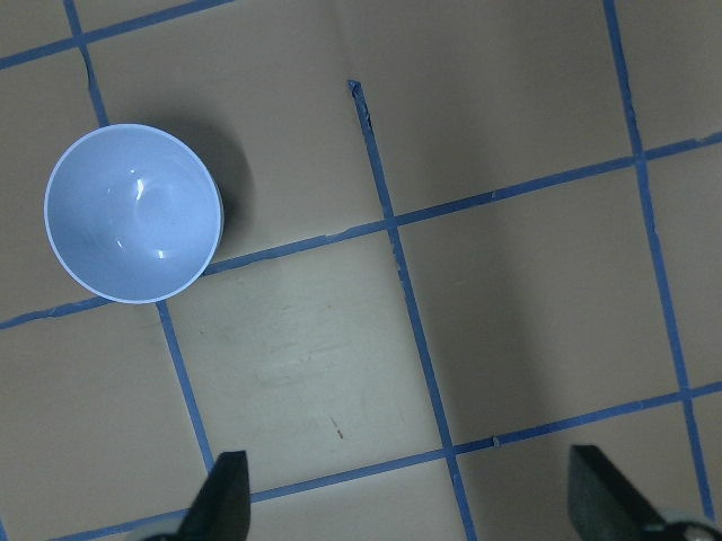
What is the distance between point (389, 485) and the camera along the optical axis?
0.54 meters

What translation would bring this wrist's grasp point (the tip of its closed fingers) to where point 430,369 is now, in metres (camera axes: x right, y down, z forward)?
(0.054, 0.039, 0.360)

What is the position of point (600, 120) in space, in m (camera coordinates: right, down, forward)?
(0.221, -0.143, 0.488)

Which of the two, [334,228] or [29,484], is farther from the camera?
[29,484]

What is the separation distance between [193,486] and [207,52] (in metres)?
0.43

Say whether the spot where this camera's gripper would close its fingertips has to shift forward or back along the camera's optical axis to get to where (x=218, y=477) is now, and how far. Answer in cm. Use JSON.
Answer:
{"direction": "back", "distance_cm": 3.1}

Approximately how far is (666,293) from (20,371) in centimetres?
64.5

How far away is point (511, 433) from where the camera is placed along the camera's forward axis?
52.6 centimetres

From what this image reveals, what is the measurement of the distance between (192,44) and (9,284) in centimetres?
29.8

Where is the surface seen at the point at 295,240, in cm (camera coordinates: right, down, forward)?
(-6.7, -3.1, 50.8)

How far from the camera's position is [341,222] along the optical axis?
505 millimetres

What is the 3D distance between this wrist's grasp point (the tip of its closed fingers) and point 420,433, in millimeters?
385

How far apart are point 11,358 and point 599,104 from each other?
0.63m

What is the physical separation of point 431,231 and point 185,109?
10.27 inches

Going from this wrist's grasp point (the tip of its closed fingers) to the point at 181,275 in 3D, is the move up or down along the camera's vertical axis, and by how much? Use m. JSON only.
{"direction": "up", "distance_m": 0.055}

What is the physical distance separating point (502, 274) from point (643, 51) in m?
0.24

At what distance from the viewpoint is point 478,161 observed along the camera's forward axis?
0.50 m

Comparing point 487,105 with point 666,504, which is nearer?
point 487,105

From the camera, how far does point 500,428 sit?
0.53 m

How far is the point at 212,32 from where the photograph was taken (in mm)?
487

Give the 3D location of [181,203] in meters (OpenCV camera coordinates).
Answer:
(-0.174, -0.066, 0.497)

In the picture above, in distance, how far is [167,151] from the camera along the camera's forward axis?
1.477 feet

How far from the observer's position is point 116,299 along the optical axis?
1.448ft

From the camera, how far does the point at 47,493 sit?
0.54m

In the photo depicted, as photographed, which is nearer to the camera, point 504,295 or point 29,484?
point 504,295
